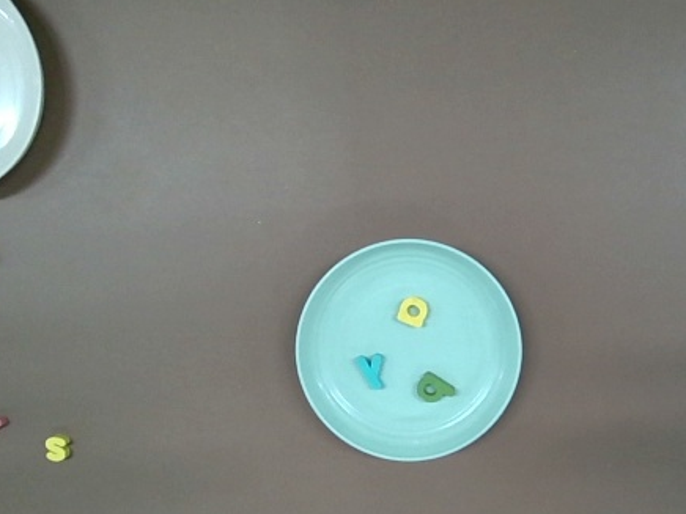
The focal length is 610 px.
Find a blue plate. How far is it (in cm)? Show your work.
Pixel: (468, 341)
Opposite edges: (329, 271), (487, 428)
Size in pixels = √((487 - 329)² + (428 - 271)²) = 223 px
Real size ≈ 19.8 cm
Distance = focal length · real size / size in pixels = 610 · 19.8 / 223 = 54.2 cm
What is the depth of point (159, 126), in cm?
53.8
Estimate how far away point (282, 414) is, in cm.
57.6
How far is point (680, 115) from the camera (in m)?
0.521
